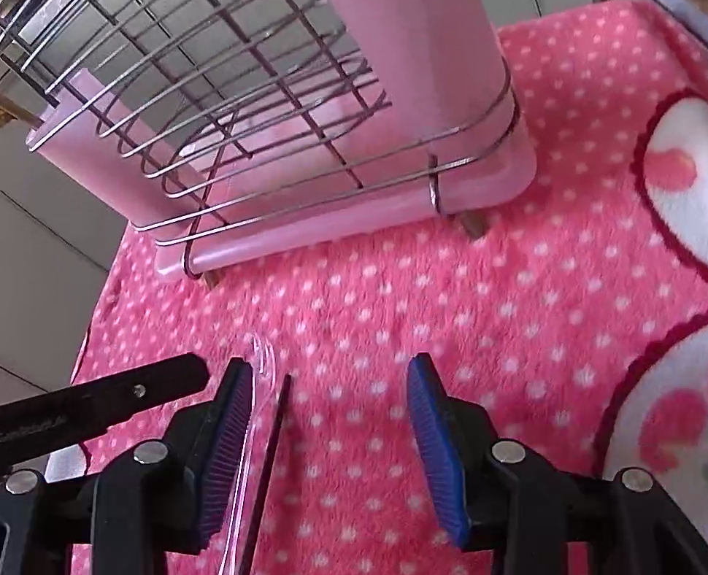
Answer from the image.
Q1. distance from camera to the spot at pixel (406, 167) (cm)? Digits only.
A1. 22.4

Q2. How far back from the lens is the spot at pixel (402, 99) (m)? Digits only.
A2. 0.185

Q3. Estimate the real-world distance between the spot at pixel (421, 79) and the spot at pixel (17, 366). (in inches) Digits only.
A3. 37.9

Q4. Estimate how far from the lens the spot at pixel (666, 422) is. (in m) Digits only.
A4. 0.143

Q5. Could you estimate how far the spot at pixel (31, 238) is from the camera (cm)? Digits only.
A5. 82.7

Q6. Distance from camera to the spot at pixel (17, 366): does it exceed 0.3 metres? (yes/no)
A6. yes

